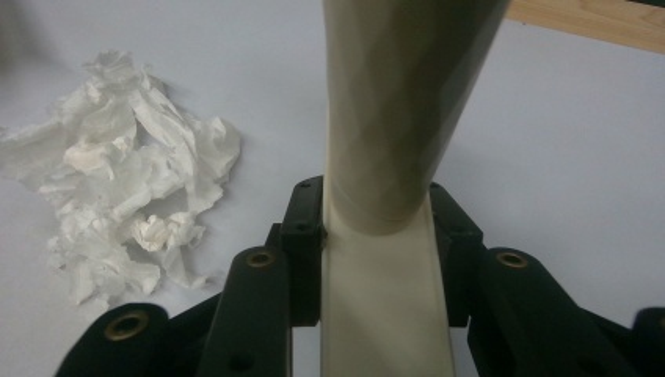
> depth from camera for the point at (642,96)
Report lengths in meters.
It's 0.214 m away.
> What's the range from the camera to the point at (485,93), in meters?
Close to 0.222 m.
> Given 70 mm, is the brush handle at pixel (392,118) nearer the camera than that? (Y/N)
Y
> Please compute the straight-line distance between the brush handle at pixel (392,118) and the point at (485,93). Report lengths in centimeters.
approx 20.0 cm
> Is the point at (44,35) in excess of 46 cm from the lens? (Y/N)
N
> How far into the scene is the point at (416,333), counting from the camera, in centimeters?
The depth is 6.8 cm.
